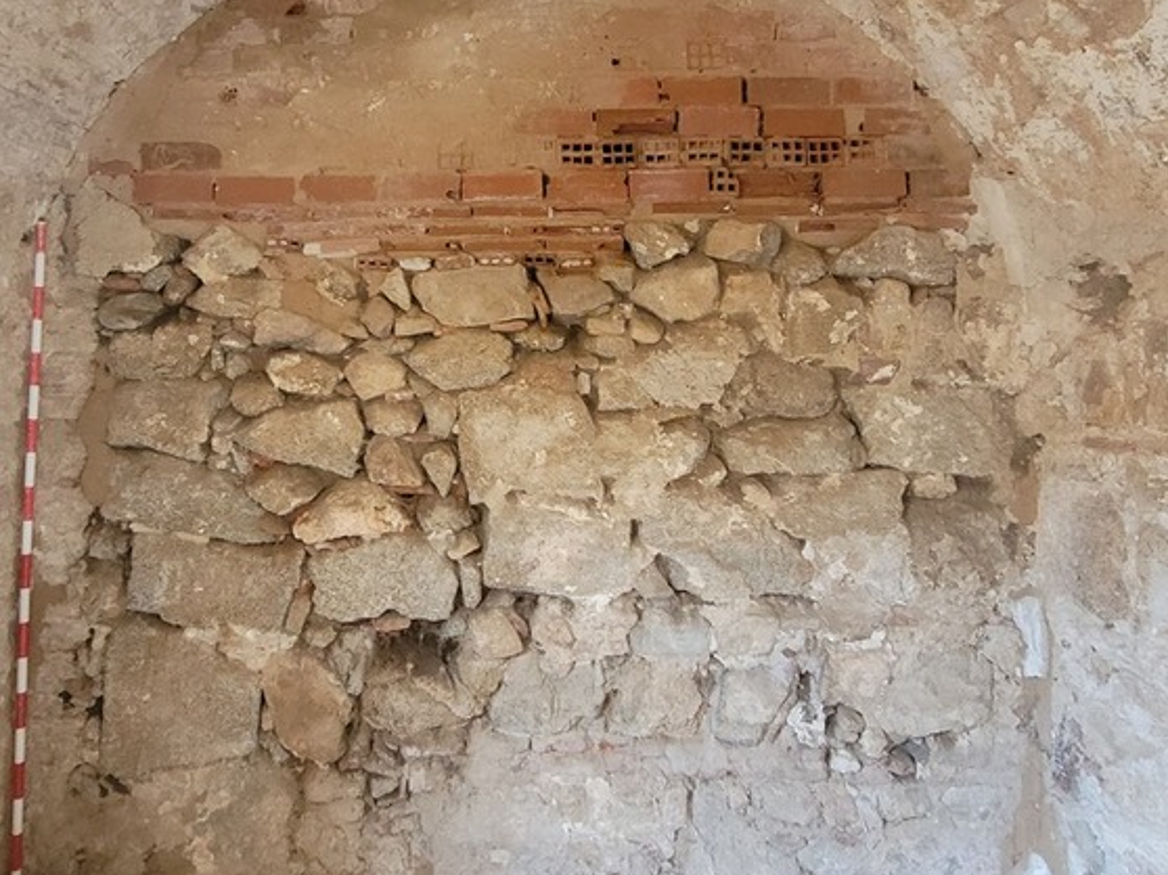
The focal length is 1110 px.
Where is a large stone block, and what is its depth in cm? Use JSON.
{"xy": [185, 501], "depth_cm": 323.1}
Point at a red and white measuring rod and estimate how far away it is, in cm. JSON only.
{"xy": [21, 589], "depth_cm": 319.6}
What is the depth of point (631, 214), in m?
3.270
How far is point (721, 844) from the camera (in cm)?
327.5
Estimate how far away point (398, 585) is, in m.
3.224
